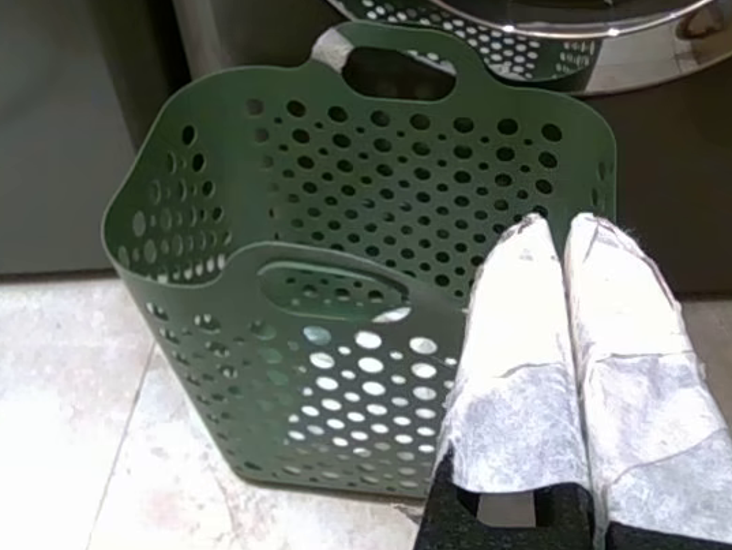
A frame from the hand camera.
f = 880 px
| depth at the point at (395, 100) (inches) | 31 |
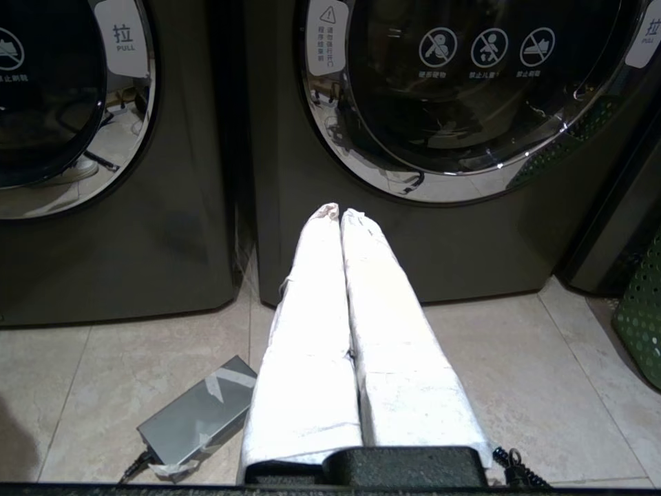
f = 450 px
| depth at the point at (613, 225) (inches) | 37 |
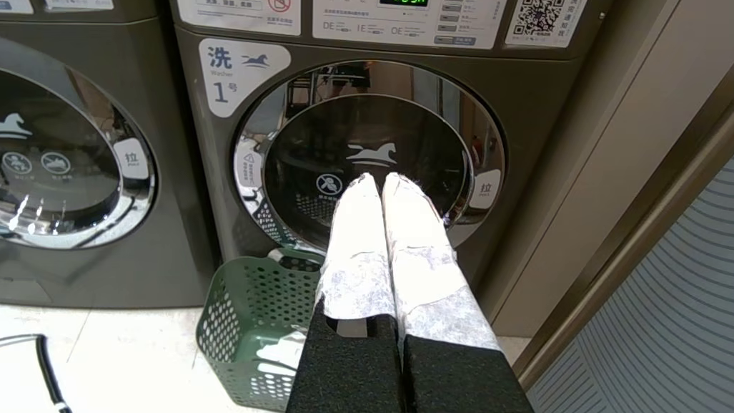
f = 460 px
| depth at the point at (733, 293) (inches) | 16 |
